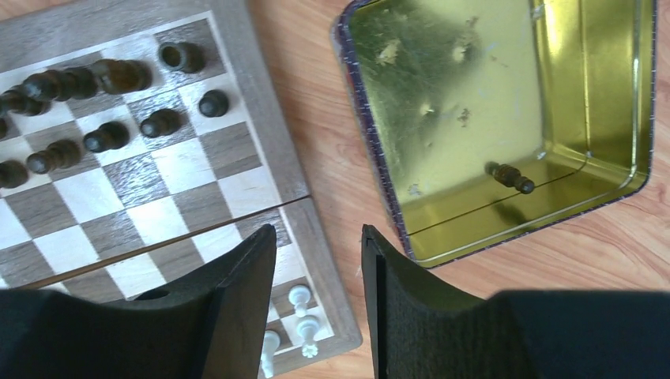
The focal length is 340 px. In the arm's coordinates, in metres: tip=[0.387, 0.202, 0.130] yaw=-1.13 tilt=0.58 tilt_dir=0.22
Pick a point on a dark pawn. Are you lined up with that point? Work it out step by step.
Dark pawn: pixel (107, 138)
Going straight down, the gripper lands at: (306, 182)
Error right in the image ≈ -0.109 m
Error up in the image ≈ 0.035 m
Image right, in the arm's axes = (cos(yaw), sin(yaw)) = (cos(-1.13), sin(-1.13)) = (0.427, -0.904)
Image up, in the arm's axes = (-sin(yaw), cos(yaw)) = (0.904, 0.427)
Move = error right × image right + error up × image up = -0.109 × (0.427, -0.904) + 0.035 × (0.904, 0.427) = (-0.015, 0.113) m
Target = tip + move = (0.387, 0.202) + (-0.015, 0.113) = (0.372, 0.315) m
Distance to move = √((-0.015)² + 0.113²) = 0.114 m
Lined up (within 0.02 m)? 0.114 ≥ 0.02, so no
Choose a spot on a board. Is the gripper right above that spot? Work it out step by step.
Board: pixel (166, 197)
Going straight down, the gripper lands at: (306, 182)
Error right in the image ≈ -0.089 m
Error up in the image ≈ -0.007 m
Image right, in the arm's axes = (cos(yaw), sin(yaw)) = (cos(-1.13), sin(-1.13)) = (0.427, -0.904)
Image up, in the arm's axes = (-sin(yaw), cos(yaw)) = (0.904, 0.427)
Move = error right × image right + error up × image up = -0.089 × (0.427, -0.904) + (-0.007) × (0.904, 0.427) = (-0.044, 0.077) m
Target = tip + move = (0.387, 0.202) + (-0.044, 0.077) = (0.343, 0.279) m
Distance to move = √((-0.044)² + 0.077²) = 0.089 m
Lined up (within 0.02 m)? 0.089 ≥ 0.02, so no
